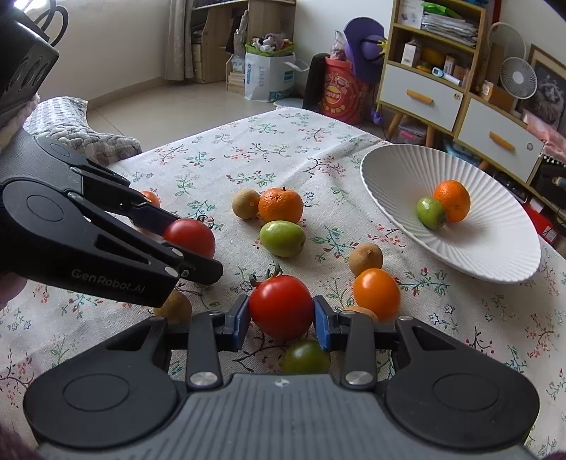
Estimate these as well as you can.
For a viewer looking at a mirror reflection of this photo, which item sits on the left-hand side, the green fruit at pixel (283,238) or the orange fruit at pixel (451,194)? The orange fruit
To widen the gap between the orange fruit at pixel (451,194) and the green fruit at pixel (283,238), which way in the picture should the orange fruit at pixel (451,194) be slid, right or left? Right
